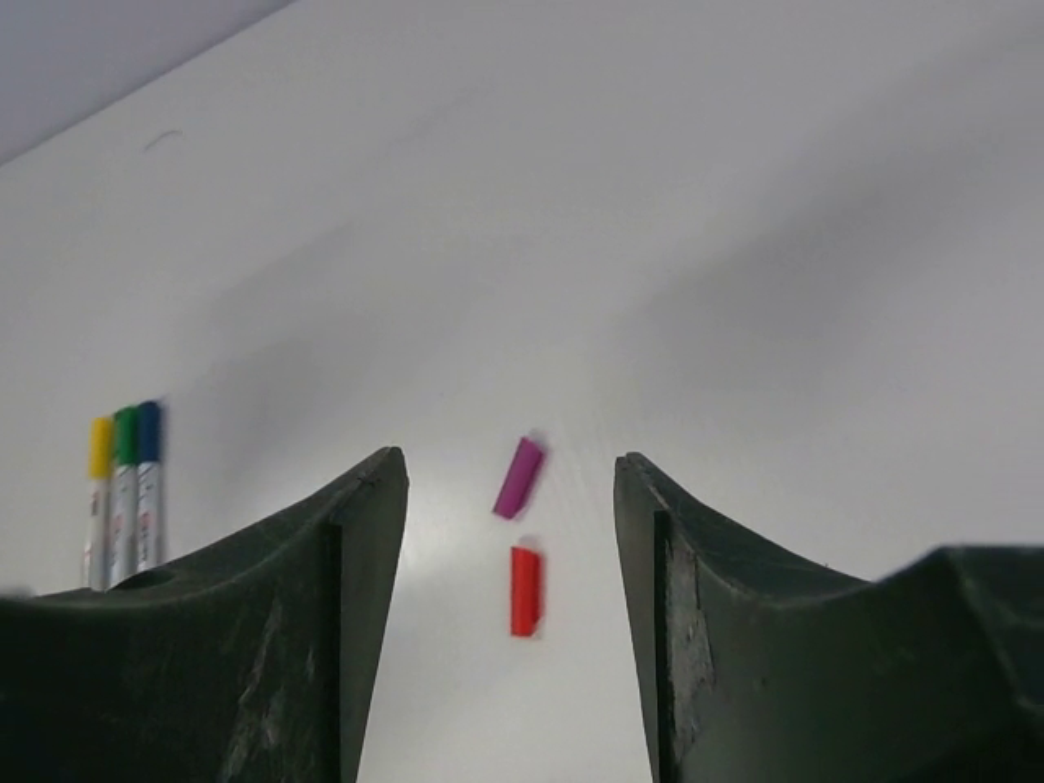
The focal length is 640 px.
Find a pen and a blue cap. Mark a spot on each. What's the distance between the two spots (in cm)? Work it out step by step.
Pen: at (100, 464), depth ≈ 41.0 cm
Blue cap: at (150, 415), depth ≈ 41.1 cm
Gap across the image ≈ 4.5 cm
Depth gap = 41.1 − 41.0 = 0.1 cm
Straight-line distance = √(gap across the image² + depth gap²) = √(4.5² + 0.1²) = 4.5 cm
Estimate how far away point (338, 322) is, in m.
0.395
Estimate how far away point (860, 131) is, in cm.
33.1
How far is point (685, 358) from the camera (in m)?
0.324
